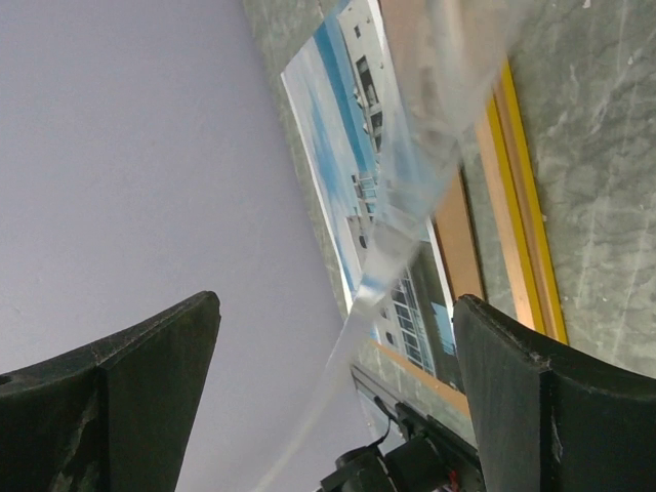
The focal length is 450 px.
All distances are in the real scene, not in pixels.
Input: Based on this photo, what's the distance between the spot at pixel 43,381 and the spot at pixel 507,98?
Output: 10.5 inches
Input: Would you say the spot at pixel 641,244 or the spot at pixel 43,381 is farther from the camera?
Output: the spot at pixel 641,244
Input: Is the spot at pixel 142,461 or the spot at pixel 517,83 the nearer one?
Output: the spot at pixel 142,461
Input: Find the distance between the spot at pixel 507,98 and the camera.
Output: 10.3 inches
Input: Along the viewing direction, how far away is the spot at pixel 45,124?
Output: 25.7 inches
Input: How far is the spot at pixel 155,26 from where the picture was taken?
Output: 27.3 inches
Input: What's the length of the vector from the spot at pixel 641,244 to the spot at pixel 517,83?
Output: 4.5 inches
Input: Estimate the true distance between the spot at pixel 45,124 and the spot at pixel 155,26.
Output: 8.6 inches
